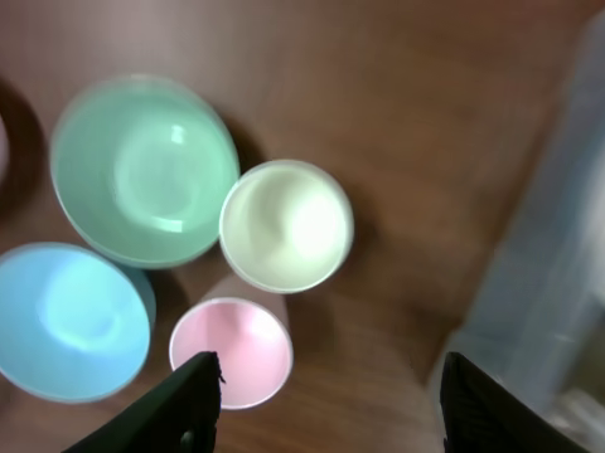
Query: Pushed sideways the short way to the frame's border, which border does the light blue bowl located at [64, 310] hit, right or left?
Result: Left
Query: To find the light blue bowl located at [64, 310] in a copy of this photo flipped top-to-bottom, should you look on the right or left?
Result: Left
